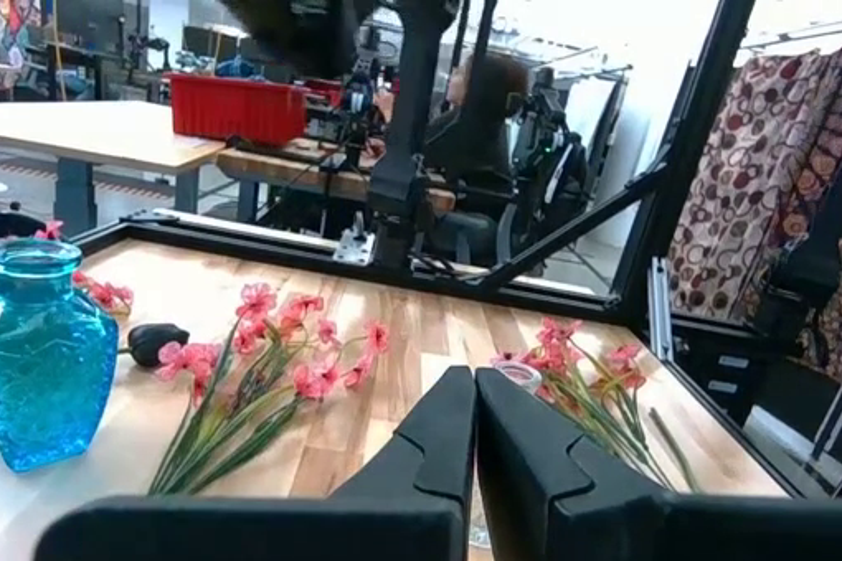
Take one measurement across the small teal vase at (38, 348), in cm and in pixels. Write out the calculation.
Actual size: about 13.7 cm
Opposite edges: (0, 242), (78, 455)
Apparent size = sqrt((78 - 0)^2 + (455 - 242)^2) = 227 px
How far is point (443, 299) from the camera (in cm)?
75.5
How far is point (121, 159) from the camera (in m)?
1.340
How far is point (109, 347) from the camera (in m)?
0.324
